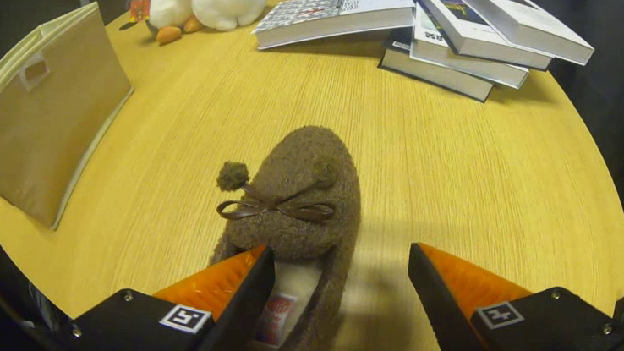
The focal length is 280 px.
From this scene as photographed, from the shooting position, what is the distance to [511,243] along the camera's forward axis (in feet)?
0.698

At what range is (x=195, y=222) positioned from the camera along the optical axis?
246 mm

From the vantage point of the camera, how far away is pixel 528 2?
26.8cm

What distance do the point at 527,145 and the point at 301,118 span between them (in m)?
0.281

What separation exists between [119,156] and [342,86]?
0.306m

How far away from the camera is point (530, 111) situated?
0.291 meters

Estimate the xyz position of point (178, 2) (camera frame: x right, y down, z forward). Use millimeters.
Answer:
(-261, -350, 371)

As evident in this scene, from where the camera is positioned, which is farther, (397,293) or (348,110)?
(348,110)

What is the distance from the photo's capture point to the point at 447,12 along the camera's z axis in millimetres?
276

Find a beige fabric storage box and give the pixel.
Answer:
(46,107)

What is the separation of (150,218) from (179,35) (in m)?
0.402

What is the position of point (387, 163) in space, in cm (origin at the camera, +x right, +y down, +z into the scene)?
(7.5, -1.3, 26.9)

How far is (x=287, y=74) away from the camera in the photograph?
0.346 metres

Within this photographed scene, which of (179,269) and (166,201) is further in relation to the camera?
(166,201)

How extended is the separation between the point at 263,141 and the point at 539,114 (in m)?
0.376

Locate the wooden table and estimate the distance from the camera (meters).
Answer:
[468,167], 0.259 meters

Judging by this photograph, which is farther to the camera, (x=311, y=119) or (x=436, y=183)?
(x=311, y=119)

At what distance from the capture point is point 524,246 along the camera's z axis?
20.9 centimetres

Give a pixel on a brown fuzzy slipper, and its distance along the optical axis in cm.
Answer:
(298,213), 17.1 cm

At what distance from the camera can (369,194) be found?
25.3cm
